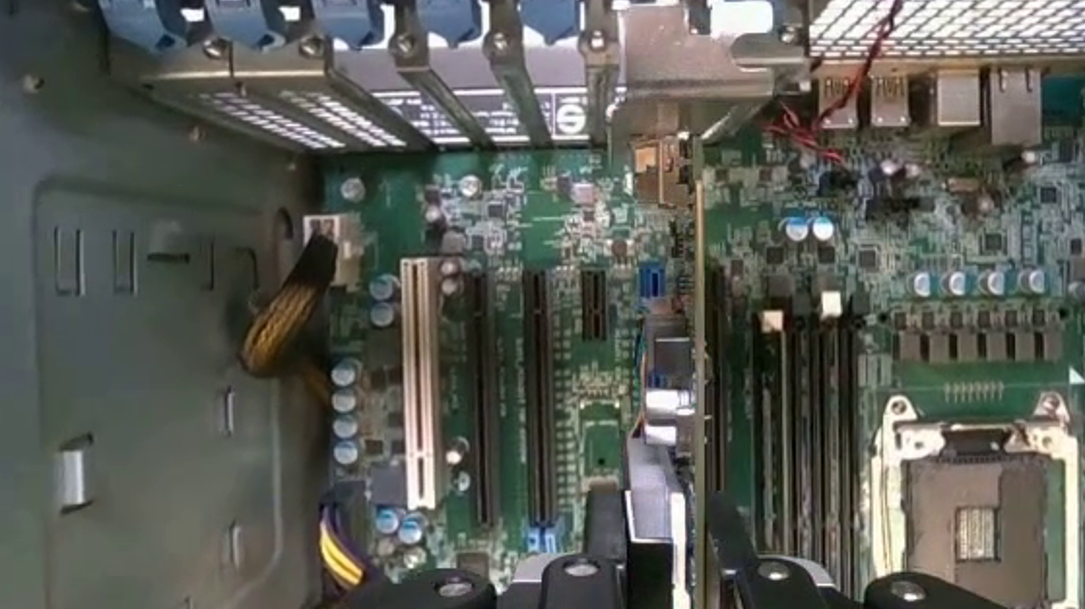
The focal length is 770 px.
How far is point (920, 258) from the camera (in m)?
0.273
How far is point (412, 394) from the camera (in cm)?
26.0
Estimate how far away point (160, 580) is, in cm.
18.0
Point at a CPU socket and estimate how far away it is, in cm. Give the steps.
Location: (973, 516)
Edge pixels: (868, 517), (1079, 512)
Apparent size = √((1079 - 868)² + (517 - 512)²) = 211 px
True size ≈ 7.8 cm
Depth = focal length × true size / apparent size = 770 × 7.8 / 211 = 28.5 cm
